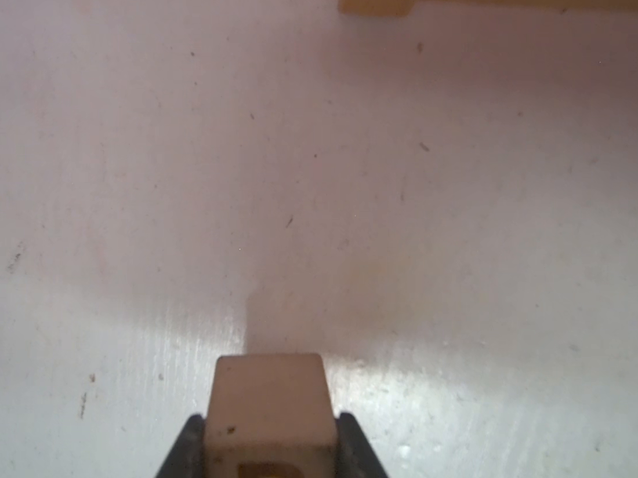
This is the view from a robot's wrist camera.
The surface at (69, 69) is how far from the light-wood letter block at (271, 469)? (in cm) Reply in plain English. They're about 11.7 cm apart.
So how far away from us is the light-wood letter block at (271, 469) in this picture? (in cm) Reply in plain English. That's 8.2 cm.
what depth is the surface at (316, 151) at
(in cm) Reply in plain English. Approximately 11.4 cm.
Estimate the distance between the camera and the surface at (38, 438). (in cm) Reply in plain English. It's 13.7 cm away.
